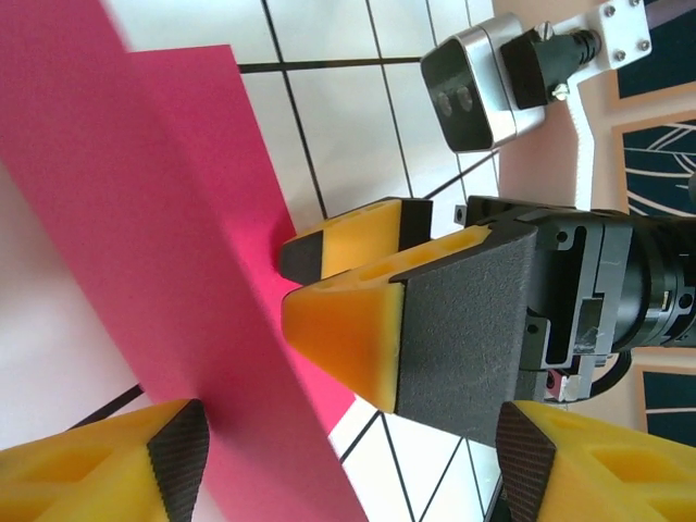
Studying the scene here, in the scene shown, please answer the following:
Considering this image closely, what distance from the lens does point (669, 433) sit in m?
0.65

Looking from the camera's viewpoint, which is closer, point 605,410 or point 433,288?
point 433,288

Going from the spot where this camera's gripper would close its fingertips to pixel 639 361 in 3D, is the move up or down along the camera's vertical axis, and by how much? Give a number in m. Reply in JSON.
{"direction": "down", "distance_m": 0.112}

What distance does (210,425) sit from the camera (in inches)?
4.12

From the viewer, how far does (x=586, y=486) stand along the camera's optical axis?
6.1 cm

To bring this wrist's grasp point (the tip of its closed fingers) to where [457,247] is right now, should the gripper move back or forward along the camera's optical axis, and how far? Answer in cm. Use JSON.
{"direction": "forward", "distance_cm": 2.1}

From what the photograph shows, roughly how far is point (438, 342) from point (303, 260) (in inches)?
3.86

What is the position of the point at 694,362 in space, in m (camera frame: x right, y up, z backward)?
(0.485, -0.138, -0.593)

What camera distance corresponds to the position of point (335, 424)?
0.22 metres

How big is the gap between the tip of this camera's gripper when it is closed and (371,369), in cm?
1.8

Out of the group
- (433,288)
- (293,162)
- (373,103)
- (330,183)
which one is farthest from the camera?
(373,103)

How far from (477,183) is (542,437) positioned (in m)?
0.38

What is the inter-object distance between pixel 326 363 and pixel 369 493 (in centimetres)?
17.1

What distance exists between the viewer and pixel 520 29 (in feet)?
0.46

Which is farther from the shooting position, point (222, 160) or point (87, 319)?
point (222, 160)

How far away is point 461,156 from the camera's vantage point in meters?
0.39

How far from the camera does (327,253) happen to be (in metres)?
0.20

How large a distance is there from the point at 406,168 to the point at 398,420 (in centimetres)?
17.1

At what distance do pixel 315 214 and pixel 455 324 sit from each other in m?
0.13

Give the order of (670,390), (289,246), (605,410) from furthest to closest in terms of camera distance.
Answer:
(605,410), (670,390), (289,246)

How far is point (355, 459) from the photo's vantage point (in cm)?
24.1

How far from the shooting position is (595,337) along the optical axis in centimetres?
12.9

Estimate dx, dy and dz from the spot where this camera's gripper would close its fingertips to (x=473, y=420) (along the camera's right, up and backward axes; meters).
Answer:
(0.032, -0.007, -0.020)

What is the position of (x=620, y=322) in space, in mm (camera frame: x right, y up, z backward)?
(93, -20, -144)

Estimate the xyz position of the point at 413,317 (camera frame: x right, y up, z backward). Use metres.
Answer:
(0.017, -0.013, -0.105)

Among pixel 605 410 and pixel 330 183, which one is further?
pixel 605 410

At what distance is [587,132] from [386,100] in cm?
16.6
